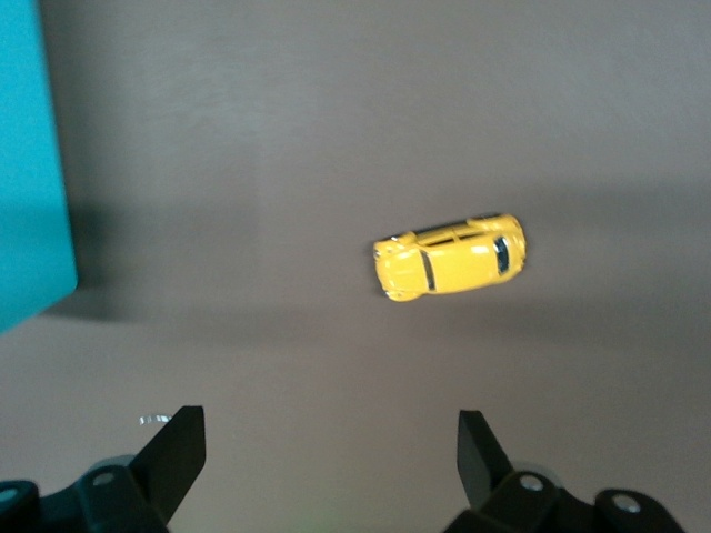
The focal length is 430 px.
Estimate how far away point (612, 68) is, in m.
0.27
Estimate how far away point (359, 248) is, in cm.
32.8
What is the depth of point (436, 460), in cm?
37.6
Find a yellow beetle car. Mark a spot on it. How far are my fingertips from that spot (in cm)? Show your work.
Where the fingertips would meet: at (331, 434), depth ≈ 16.4 cm
Yellow beetle car: at (474, 252), depth ≈ 28.6 cm
Forward = object depth - fingertip depth = 28.6 - 16.4 = 12.2 cm
Right of the fingertips ≈ 8.7 cm
Down from the fingertips ≈ -7.5 cm
Total distance = √(forward² + right² + down²) = √(12.2² + 8.7² + (-7.5)²) = 16.8 cm
